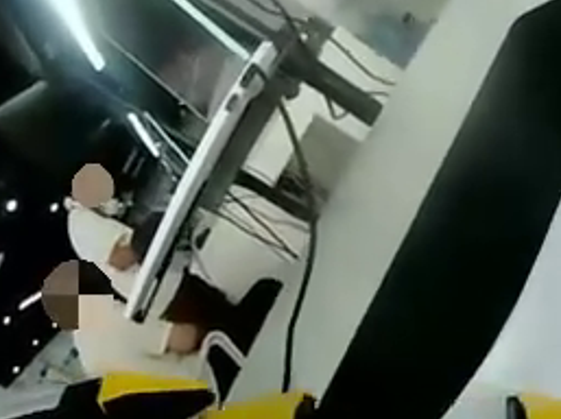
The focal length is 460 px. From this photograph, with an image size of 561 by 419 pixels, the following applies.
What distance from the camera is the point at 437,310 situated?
17.1 centimetres

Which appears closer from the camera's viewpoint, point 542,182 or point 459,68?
point 542,182

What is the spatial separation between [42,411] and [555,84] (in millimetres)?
275

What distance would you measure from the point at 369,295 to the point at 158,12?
327 mm

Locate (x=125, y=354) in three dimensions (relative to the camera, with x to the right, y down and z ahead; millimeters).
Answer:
(-508, 445, 1355)

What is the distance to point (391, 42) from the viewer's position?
3.666 meters

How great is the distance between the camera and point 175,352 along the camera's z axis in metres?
1.437

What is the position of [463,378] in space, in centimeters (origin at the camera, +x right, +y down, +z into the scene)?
(5.7, 5.6, 13.4)

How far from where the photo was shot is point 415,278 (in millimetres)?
202

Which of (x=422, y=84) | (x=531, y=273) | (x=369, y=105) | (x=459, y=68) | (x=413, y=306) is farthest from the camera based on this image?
(x=369, y=105)

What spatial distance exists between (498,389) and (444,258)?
0.257ft

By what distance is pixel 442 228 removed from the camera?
20.4 centimetres

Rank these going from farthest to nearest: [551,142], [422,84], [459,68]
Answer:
[422,84], [459,68], [551,142]

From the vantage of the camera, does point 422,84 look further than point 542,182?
Yes

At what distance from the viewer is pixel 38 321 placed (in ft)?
15.883

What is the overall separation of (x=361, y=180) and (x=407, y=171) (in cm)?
8.9

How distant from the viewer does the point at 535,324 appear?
11.7cm

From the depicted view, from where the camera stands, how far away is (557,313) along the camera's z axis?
4.33 inches

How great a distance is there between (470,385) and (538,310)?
0.107 feet

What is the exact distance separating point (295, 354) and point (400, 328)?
11.8 centimetres

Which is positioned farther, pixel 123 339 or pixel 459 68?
pixel 123 339

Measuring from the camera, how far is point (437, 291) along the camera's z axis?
0.585 ft

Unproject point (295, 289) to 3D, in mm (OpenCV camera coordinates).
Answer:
(12, 67, 384)
